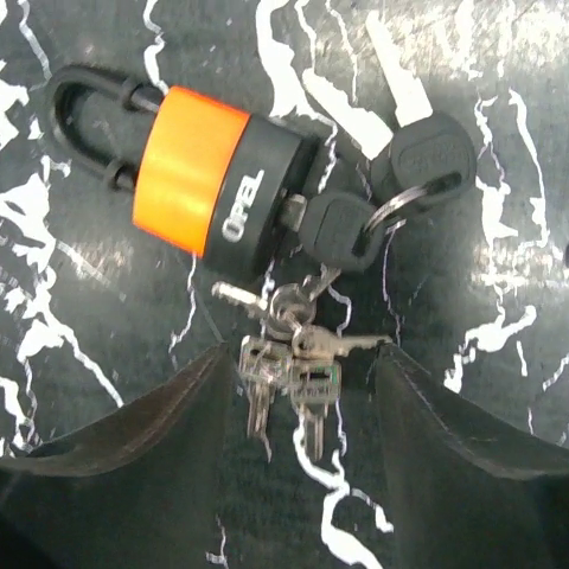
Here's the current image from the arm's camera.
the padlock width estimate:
4.1 cm.
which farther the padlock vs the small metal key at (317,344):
The small metal key.
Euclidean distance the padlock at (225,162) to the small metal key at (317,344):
6.8 cm.
